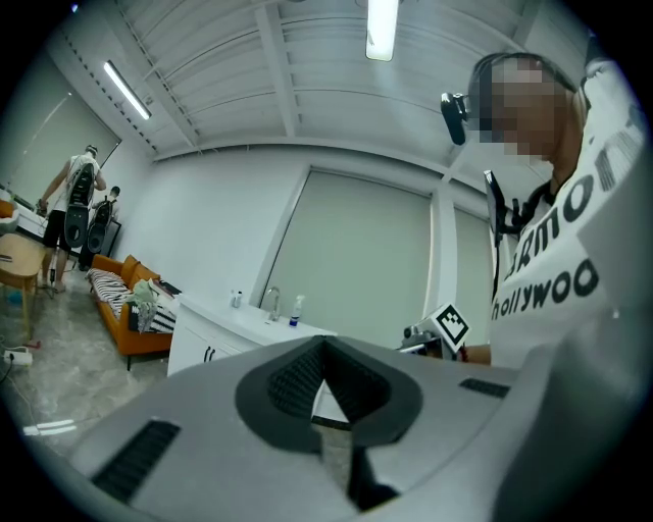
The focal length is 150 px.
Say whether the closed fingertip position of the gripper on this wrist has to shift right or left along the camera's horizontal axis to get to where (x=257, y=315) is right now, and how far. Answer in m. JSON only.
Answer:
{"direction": "left", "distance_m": 0.537}

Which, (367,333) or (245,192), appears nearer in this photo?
(367,333)

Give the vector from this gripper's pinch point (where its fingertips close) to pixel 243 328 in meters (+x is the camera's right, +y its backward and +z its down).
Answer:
(-0.418, -0.576, 0.288)

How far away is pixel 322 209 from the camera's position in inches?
63.89

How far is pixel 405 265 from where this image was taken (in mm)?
1418

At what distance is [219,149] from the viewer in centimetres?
190.2

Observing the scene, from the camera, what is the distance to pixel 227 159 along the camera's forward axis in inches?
70.61

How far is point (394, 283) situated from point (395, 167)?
1.33m

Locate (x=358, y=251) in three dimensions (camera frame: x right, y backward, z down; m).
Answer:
(0.331, -1.479, -0.098)

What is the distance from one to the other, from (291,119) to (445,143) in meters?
1.72

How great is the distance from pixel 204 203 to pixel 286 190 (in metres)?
1.10

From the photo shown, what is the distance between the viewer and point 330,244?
1.51 metres

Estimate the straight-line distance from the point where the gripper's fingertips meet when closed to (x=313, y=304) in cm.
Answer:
130.8

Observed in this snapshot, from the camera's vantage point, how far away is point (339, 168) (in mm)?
1708

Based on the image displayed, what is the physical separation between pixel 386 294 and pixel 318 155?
175.1 cm

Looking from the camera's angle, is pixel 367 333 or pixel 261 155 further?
pixel 261 155

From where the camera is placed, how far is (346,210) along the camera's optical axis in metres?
1.61

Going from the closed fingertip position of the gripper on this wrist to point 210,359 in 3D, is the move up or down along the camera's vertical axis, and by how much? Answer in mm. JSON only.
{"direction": "down", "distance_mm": 507}

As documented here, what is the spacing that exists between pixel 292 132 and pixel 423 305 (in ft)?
7.72

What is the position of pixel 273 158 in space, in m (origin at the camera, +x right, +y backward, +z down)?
(-0.650, -1.702, -1.320)

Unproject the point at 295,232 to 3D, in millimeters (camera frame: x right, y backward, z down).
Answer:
(-306, -1565, -295)

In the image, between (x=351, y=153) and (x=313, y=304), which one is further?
(x=351, y=153)

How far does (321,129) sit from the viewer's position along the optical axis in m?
1.51

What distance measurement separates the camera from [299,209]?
164.1cm

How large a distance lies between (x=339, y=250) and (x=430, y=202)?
4.283ft
